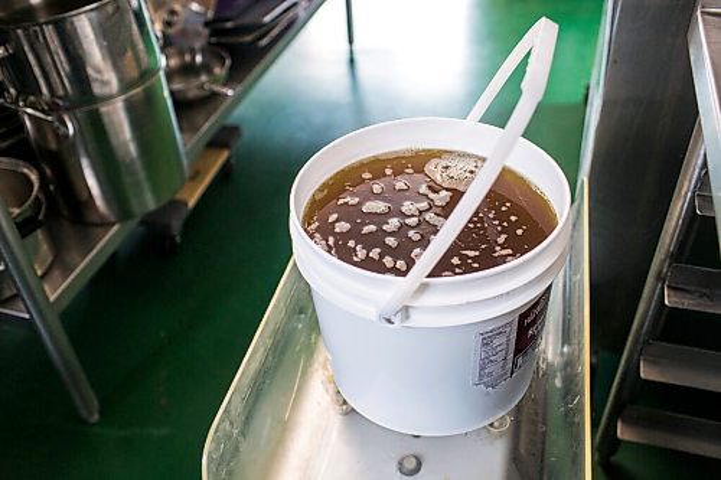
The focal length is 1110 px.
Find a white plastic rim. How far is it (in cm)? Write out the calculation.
Position in the image: (431, 289)
Edge pixels: (290, 222), (567, 225)
Size in pixels = √((567 - 290)² + (225 - 222)²) = 277 px
Real size ≈ 29.8 cm
Distance from the camera = focal length · real size / size in pixels = 1110 · 29.8 / 277 = 119.4 cm
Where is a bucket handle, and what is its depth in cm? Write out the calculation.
Position in the image: (491, 165)
Edge pixels: (395, 323), (554, 23)
Size in pixels = √((554 - 395)² + (323 - 23)²) = 340 px
Real size ≈ 32.8 cm
Distance from the camera = focal length · real size / size in pixels = 1110 · 32.8 / 340 = 107.1 cm
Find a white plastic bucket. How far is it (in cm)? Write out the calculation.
Position in the image: (440, 319)
Edge pixels: (397, 428), (541, 19)
Size in pixels = √((541 - 397)² + (428 - 19)²) = 434 px
Real size ≈ 46.4 cm
Distance from the camera = focal length · real size / size in pixels = 1110 · 46.4 / 434 = 118.7 cm
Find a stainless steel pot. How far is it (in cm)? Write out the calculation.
Position in the image: (111, 154)
Edge pixels: (43, 167), (179, 139)
Size in pixels = √((179 - 43)² + (167 - 139)²) = 139 px
Real size ≈ 25.2 cm
Distance from the camera = focal length · real size / size in pixels = 1110 · 25.2 / 139 = 201.2 cm
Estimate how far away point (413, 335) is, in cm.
115.0
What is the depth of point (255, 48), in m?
2.754
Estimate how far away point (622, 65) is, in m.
1.651
